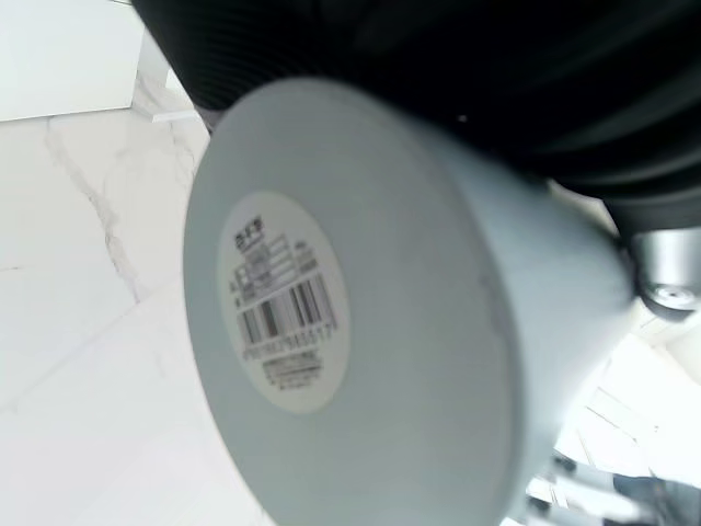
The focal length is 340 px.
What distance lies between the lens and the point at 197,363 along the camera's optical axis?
9.1 centimetres

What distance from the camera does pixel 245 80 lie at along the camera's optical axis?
66 millimetres

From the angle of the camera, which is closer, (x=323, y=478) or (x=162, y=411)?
(x=323, y=478)

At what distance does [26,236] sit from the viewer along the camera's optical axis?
0.482 m

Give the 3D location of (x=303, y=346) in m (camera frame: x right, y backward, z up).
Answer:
(-0.010, -0.066, -0.012)

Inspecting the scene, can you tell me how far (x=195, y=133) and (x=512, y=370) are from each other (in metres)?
0.857

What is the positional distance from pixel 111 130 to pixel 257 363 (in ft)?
2.523

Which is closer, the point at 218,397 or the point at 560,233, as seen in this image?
the point at 560,233

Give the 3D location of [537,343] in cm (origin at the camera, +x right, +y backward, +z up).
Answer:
(2.5, -4.8, -0.9)

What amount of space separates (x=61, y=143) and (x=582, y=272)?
30.30 inches

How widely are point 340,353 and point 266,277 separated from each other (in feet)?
0.070

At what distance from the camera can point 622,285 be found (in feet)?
0.279

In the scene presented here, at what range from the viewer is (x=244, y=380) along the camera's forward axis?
78 millimetres

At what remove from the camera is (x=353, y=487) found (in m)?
0.062

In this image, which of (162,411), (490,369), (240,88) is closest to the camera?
(490,369)

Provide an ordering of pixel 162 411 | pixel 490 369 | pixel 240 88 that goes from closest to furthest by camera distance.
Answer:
1. pixel 490 369
2. pixel 240 88
3. pixel 162 411

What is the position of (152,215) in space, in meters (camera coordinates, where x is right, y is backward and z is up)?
(-0.360, -0.608, 0.118)

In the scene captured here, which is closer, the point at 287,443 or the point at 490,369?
the point at 490,369

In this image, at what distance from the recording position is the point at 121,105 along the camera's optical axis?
0.674 metres

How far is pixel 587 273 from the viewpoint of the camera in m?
0.069

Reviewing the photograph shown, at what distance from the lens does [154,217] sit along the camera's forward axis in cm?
61.0

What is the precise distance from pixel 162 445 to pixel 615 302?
54.8cm
